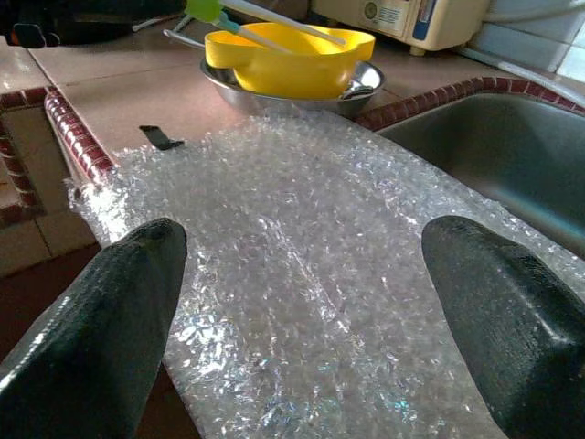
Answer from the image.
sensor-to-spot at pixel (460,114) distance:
17.9 in.
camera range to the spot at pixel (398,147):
10.1 in.
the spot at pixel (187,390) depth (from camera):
5.5 in.
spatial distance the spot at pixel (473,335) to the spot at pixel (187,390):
4.3 in.
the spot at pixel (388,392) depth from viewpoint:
5.0 in.
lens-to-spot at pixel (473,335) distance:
3.0 in.
